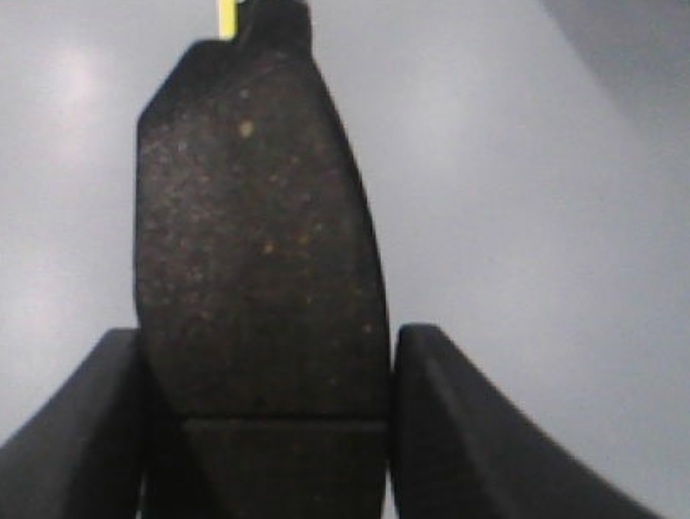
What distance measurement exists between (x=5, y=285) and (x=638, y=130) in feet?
5.07

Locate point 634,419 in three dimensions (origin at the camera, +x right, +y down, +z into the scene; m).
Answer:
(0.466, 0.255, 1.449)

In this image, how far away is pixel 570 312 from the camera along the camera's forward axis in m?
1.62

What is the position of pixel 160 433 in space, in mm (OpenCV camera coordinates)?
(-26, 24, 118)

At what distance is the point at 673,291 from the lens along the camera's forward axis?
66.97 inches

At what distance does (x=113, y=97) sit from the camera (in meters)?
1.97

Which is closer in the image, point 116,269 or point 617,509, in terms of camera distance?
point 617,509

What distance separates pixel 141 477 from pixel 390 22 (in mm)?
2469

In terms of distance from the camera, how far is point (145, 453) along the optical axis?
118 mm

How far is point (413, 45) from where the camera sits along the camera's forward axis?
237.9 centimetres

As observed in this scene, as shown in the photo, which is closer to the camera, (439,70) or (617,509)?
(617,509)

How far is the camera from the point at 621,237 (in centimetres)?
181.1

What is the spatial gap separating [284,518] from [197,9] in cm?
242.5

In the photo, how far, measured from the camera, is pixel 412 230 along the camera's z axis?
5.724ft

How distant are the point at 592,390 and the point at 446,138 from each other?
760 mm

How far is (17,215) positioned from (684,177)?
4.871ft

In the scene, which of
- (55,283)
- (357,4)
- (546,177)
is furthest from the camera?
(357,4)

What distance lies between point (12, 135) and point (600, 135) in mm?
1409

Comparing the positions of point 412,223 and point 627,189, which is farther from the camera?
point 627,189

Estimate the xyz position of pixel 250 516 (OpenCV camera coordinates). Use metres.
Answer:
(-0.013, 0.035, 0.120)

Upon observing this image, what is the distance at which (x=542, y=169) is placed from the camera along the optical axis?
197.0 cm

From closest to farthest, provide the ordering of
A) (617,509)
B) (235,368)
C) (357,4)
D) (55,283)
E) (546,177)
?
(617,509)
(235,368)
(55,283)
(546,177)
(357,4)

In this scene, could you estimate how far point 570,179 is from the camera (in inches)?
76.86
